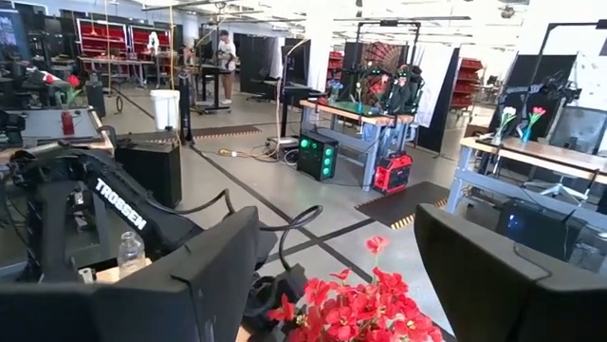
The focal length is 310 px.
viewer distance to the red flower at x=283, y=313: 38 cm
pre-approach fingertip alignment for the red flower at x=283, y=313: 3 cm left, 25 cm down
